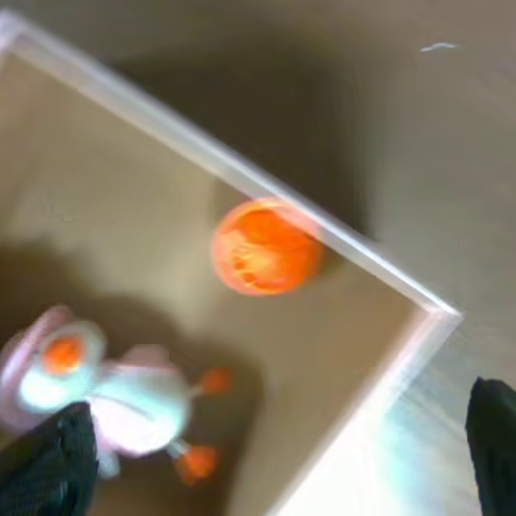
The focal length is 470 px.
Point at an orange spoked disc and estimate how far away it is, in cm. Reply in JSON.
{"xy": [265, 244], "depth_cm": 24.2}
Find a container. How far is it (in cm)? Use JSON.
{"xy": [75, 191], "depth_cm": 25.6}
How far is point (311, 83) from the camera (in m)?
0.247
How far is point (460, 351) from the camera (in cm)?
29.4
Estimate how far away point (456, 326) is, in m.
0.290
